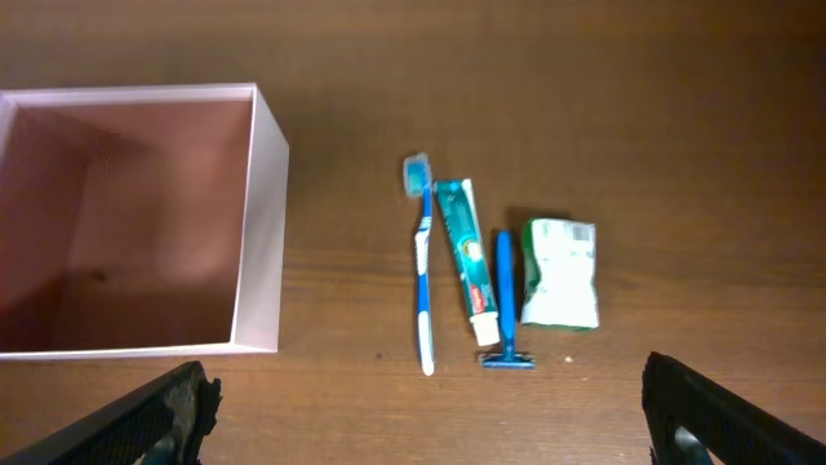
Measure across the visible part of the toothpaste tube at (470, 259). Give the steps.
Physical size ≈ 14.7 cm
Edge pixels: (451, 180), (492, 344)
Size in pixels = sqrt((492 - 451)^2 + (344 - 180)^2) = 169 px
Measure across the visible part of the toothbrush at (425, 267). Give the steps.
Physical size ≈ 18.6 cm
Edge pixels: (415, 156), (434, 368)
Size in pixels = sqrt((434 - 415)^2 + (368 - 156)^2) = 213 px
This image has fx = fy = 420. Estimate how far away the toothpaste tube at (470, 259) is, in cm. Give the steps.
Depth = focal length * physical size / size in pixels = 420 * 14.7 / 169 = 36.5 cm
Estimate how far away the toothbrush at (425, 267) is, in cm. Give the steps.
Depth = focal length * physical size / size in pixels = 420 * 18.6 / 213 = 36.7 cm
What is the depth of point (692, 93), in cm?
42.1
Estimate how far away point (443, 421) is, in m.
0.324
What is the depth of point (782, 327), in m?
0.345
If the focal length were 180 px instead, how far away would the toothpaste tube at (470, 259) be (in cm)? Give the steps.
Depth = focal length * physical size / size in pixels = 180 * 14.7 / 169 = 15.7 cm
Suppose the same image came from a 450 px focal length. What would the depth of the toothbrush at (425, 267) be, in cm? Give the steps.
Depth = focal length * physical size / size in pixels = 450 * 18.6 / 213 = 39.3 cm
